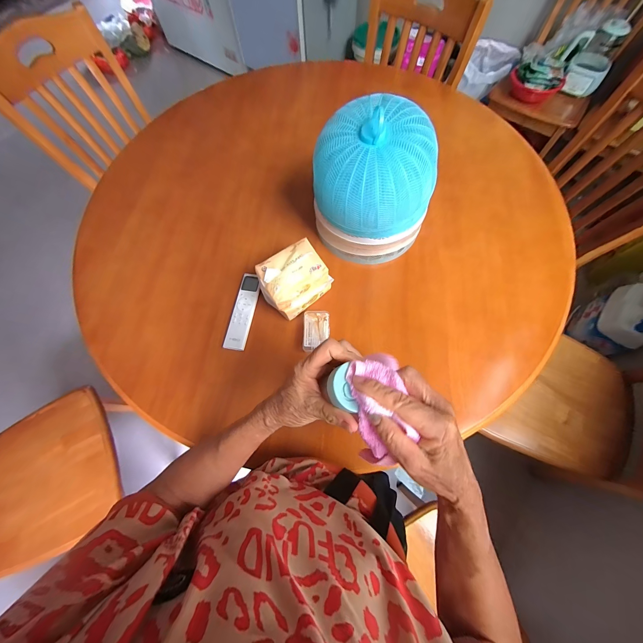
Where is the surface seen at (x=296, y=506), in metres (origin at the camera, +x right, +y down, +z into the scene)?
(-0.028, 0.211, 0.308)

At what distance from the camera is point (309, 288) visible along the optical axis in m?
0.536

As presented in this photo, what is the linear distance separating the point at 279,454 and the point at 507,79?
1.823 meters

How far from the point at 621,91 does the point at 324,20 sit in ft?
5.056

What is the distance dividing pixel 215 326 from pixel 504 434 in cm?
83.7

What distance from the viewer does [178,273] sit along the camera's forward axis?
2.104 ft

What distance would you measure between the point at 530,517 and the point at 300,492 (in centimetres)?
130.0

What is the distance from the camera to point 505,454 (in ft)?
3.888

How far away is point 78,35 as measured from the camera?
2.832 ft

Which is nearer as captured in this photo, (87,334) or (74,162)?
(87,334)

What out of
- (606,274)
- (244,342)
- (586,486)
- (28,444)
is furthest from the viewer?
(606,274)

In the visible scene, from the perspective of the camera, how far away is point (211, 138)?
2.663 feet

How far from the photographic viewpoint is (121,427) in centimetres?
108.2

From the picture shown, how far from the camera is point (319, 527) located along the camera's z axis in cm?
28.3

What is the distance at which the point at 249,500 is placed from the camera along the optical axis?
0.293 meters

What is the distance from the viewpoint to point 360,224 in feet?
1.673

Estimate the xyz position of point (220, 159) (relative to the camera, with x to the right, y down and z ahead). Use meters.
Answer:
(-0.292, -0.469, 0.782)

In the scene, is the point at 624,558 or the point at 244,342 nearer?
the point at 244,342

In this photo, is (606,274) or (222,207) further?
(606,274)

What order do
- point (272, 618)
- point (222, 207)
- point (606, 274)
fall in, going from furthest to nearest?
point (606, 274) → point (222, 207) → point (272, 618)

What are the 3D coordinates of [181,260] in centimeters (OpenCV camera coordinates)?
(-33.5, -14.6, 65.0)

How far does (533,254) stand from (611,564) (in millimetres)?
1114

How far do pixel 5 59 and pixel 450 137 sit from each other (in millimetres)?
1277
